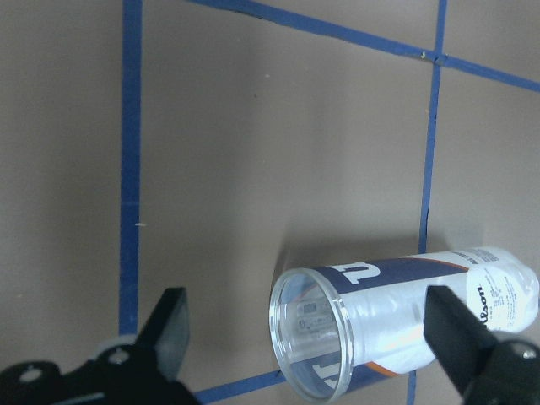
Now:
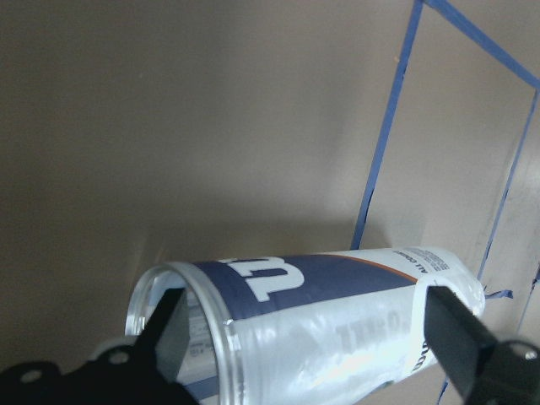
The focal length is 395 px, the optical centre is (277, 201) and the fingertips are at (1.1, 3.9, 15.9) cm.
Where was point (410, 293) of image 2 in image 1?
[463, 277]
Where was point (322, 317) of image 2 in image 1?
[396, 293]
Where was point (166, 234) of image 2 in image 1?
[288, 251]
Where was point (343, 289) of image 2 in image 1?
[409, 276]
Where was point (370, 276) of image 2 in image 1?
[430, 268]
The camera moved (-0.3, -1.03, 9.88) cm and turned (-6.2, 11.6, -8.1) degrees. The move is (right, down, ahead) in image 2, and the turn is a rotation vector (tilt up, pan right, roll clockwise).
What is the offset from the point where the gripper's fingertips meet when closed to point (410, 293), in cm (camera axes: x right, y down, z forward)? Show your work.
Match in image 1: (463, 277)
Lens distortion: small
Without the rotation = (463, 277) rotated by (6.2, -11.6, 8.1) degrees = (362, 248)
Parallax in x = 362 - 410 = -48 px
Pixels from centre = 362 - 277 = 85 px
Depth = (focal length * move right - pixels from centre * move ahead) / parallax = (395 * (-0.3) - 85 * 9.88) / (-48) = (-118.5 - 839.8) / (-48) = -958.3 / (-48) = 20.0 cm
Right of the camera = (x - centre x) * depth / focal length = (410 - 277) * 20.0 / 395 = 6.7 cm
Down from the camera = (y - centre y) * depth / focal length = (293 - 201) * 20.0 / 395 = 4.7 cm
From the fingertips = (right, down, depth) - fingertips = (6.7, 4.7, 20.0) - (1.1, 3.9, 15.9) = (5.6, 0.8, 4.1) cm
Would the fingertips close on that exact spot? no
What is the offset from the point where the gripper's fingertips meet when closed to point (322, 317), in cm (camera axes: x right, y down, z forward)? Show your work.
Match in image 1: (396, 293)
Lens distortion: small
Without the rotation = (396, 293) rotated by (6.2, -11.6, 8.1) degrees = (301, 256)
Parallax in y = 256 - 317 = -61 px
Pixels from centre = 256 - 201 = 55 px
Depth = (focal length * move down - pixels from centre * move ahead) / parallax = (395 * (-1.03) - 55 * 9.88) / (-61) = (-406.85 - 543.4) / (-61) = -950.25 / (-61) = 15.6 cm
Right of the camera = (x - centre x) * depth / focal length = (322 - 277) * 15.6 / 395 = 1.8 cm
Down from the camera = (y - centre y) * depth / focal length = (317 - 201) * 15.6 / 395 = 4.6 cm
From the fingertips = (right, down, depth) - fingertips = (1.8, 4.6, 15.6) - (1.1, 3.9, 15.9) = (0.7, 0.7, -0.3) cm
Would the fingertips close on that exact spot? yes
